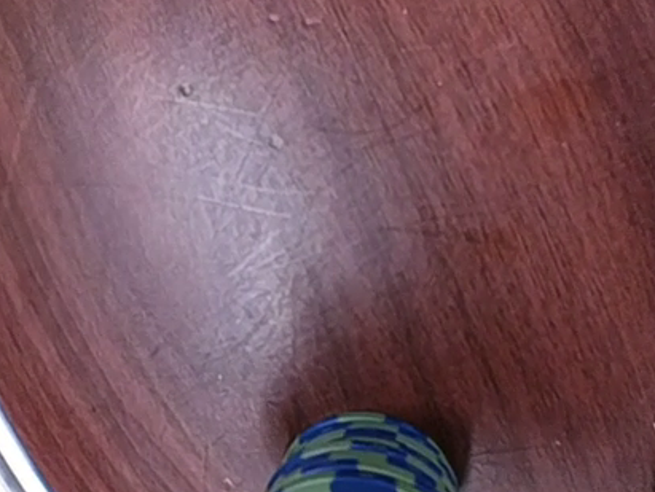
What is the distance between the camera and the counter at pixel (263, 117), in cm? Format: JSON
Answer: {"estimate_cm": 10.7}
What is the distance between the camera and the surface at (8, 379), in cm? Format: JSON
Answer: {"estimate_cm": 13.4}
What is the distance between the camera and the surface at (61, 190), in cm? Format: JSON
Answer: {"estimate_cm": 12.0}
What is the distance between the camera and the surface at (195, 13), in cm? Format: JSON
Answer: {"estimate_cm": 10.7}
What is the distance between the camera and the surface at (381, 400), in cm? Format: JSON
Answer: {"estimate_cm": 11.2}
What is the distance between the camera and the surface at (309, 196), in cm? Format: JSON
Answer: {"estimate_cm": 10.8}
